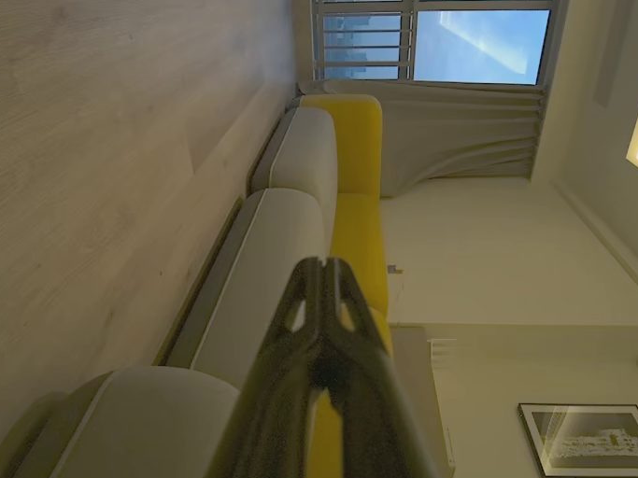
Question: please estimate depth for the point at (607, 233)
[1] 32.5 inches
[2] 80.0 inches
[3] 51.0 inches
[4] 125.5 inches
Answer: 4

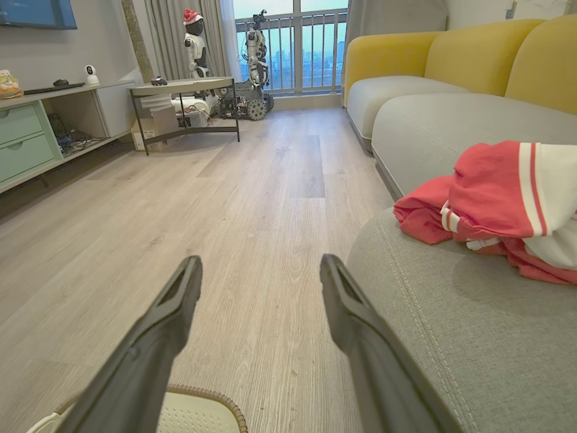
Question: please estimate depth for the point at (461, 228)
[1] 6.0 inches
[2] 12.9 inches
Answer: 2

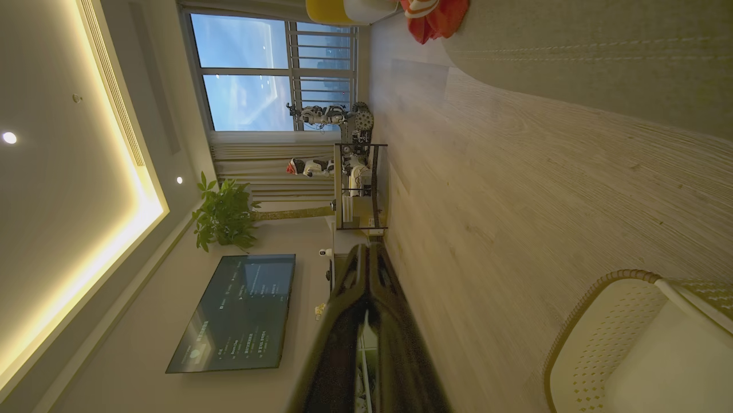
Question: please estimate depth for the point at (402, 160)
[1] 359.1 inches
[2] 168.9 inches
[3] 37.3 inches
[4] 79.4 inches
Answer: 4

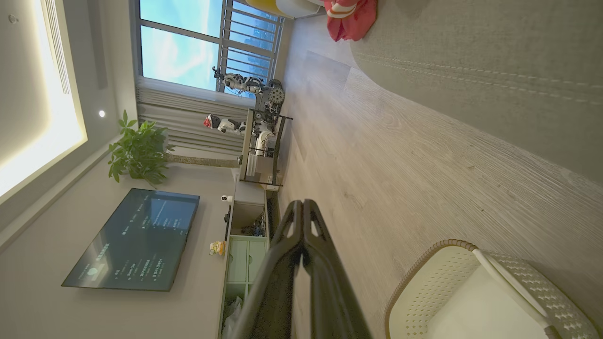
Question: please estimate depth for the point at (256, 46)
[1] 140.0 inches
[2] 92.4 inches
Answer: 1

